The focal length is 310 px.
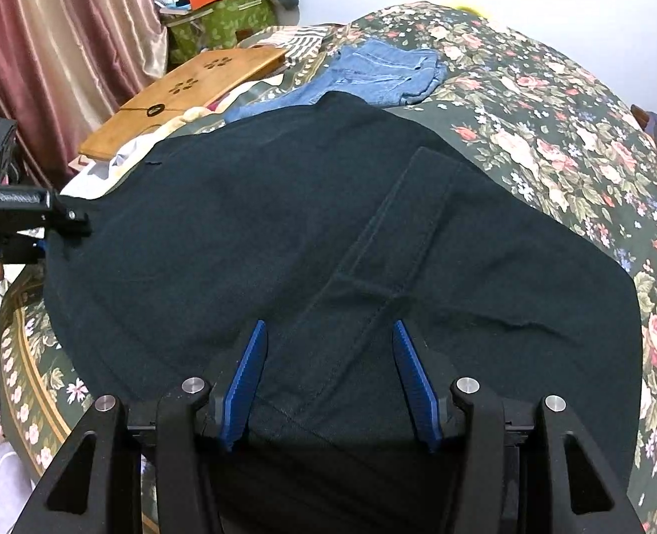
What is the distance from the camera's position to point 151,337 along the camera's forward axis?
0.121 m

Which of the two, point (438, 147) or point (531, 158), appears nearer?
point (438, 147)

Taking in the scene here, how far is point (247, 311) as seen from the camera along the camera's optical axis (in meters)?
0.124

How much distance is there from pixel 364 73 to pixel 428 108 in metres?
0.245

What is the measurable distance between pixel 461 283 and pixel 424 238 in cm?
2.6

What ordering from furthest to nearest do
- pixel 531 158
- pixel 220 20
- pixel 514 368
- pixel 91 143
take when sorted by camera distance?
1. pixel 220 20
2. pixel 91 143
3. pixel 531 158
4. pixel 514 368

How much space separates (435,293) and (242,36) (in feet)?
4.023

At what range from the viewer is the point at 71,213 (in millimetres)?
172

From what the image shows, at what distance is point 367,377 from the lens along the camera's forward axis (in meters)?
0.109

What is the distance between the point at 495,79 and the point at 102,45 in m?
1.641

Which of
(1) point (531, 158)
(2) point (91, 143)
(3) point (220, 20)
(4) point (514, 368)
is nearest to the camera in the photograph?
(4) point (514, 368)

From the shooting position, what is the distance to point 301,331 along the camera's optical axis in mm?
119

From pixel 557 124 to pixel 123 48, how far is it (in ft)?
5.691

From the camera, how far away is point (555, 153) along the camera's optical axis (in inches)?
9.69

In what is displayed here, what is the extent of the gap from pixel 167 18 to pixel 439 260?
176.4 cm

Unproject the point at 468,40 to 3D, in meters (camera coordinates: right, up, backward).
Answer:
(0.278, 0.442, -0.441)

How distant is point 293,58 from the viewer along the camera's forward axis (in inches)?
28.80

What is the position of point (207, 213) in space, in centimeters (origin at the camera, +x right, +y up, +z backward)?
(-6.5, 2.8, -15.6)

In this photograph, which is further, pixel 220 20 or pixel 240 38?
pixel 220 20

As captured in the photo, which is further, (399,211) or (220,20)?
(220,20)

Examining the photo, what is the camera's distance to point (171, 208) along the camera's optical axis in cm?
16.3

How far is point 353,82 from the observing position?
0.406 meters

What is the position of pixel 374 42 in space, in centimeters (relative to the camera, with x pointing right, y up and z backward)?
(8.5, 40.5, -44.8)
